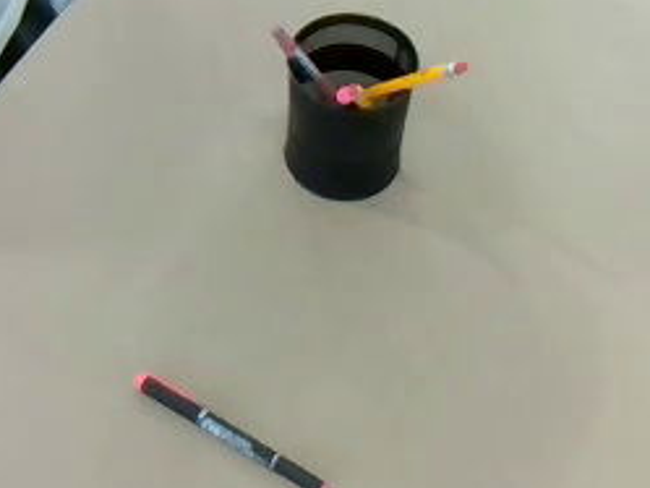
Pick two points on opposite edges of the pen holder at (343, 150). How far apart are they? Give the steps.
Physical size ≈ 12.6 cm
Opposite edges: (328, 198), (364, 16)
Apparent size = √((364 - 328)² + (198 - 16)²) = 186 px
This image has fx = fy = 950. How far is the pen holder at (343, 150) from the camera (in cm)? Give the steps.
Distance = focal length × physical size / apparent size = 950 × 12.6 / 186 = 64.4 cm
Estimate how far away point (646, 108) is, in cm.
66.9
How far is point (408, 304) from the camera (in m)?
0.610
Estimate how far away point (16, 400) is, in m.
0.595
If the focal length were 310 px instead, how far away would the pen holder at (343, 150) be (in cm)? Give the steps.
Distance = focal length × physical size / apparent size = 310 × 12.6 / 186 = 21.0 cm
